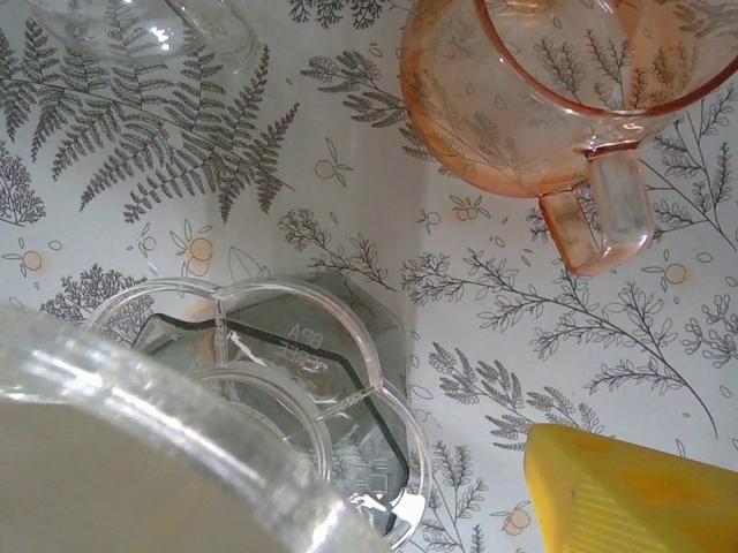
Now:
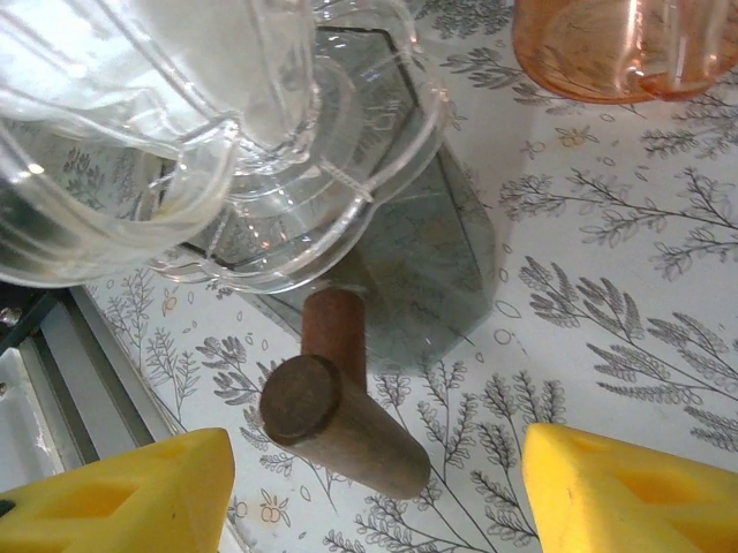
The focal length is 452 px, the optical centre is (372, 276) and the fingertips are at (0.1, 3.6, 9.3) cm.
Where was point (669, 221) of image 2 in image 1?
[545, 307]
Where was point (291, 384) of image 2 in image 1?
out of view
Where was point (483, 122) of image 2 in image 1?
[372, 177]
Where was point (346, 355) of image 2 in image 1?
out of view
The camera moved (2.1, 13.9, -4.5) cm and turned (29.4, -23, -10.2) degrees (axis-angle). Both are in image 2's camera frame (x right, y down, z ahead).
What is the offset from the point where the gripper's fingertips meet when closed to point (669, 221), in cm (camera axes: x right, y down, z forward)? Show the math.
In image 1: (545, 307)
Lens distortion: small
Corrected for the turn = (545, 307) rotated by (-29.4, 23, 10.2) degrees = (861, 718)
Disparity in y = 718 - 221 = 497 px
Pixels from centre = 718 - 276 = 442 px
Depth = (focal length × move down - pixels from centre × move ahead) / disparity = (452 × 13.9 - 442 × (-4.5)) / 497 = (6282.8 - (-1989)) / 497 = 8271.8 / 497 = 16.6 cm
Right of the camera ≈ 11.1 cm
Down from the camera ≈ -2.0 cm
Offset = (right, down, depth) - fingertips = (11.1, -2.0, 16.6) - (0.1, 3.6, 9.3) = (11.0, -5.6, 7.3) cm
Between the fingers? no
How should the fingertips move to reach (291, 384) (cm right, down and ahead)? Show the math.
In image 1: out of view, so can't triangulate
Estimated depth ≈ 9.3 cm
Right of the camera = (x - centre x) × depth / focal length = (291 - 372) × 9.3 / 452 = -1.7 cm
Down from the camera = (y - centre y) × depth / focal length = (384 - 276) × 9.3 / 452 = 2.2 cm
Offset = (right, down, depth) - fingertips = (-1.7, 2.2, 9.3) - (0.1, 3.6, 9.3) = (-1.8, -1.4, 0.0) cm
Between the fingers? maybe
